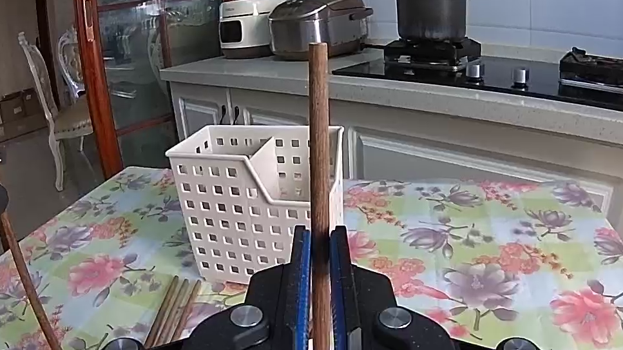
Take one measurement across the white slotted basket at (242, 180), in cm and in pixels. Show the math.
Real size ~ 16.1 cm
Opposite edges: (236, 125), (241, 282)
Apparent size = sqrt((241 - 236)**2 + (282 - 125)**2) = 157 px
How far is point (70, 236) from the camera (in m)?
0.481
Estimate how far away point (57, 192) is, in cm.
233.2
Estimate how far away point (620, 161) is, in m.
0.544
